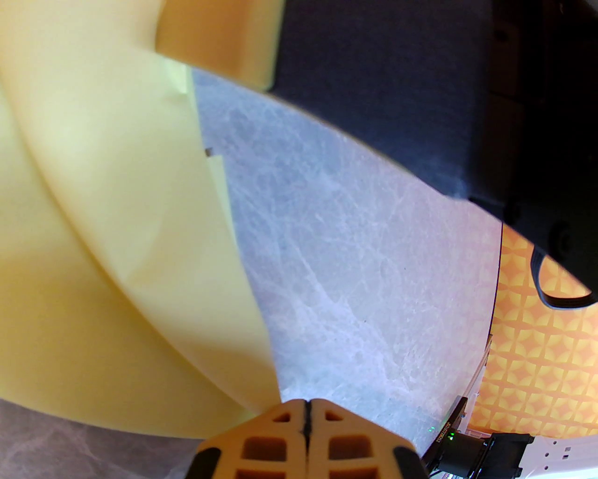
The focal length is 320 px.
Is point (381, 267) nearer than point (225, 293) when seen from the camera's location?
No

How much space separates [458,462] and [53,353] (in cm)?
43.6

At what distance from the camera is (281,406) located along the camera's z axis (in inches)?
3.19

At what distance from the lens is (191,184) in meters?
0.066

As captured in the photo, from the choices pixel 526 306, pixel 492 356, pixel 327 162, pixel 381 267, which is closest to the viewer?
pixel 327 162

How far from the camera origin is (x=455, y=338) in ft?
0.892

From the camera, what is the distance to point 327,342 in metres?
0.115

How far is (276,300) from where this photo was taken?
9.3 centimetres

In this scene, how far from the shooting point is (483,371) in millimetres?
550

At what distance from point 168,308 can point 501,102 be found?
7.5 centimetres

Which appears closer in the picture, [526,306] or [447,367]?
[447,367]

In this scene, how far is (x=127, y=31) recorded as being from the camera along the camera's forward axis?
48mm

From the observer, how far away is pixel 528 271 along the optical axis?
0.482m

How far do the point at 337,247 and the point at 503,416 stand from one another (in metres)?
0.747

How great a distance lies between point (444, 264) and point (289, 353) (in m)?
0.152

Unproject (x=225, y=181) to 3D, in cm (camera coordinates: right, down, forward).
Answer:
(-1.8, -1.8, 7.6)

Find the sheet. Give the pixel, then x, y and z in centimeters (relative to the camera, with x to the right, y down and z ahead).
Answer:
[117, 234], at (-3.6, -0.4, 5.5)

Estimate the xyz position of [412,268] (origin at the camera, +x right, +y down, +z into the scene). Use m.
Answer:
(0.062, 0.009, 0.163)
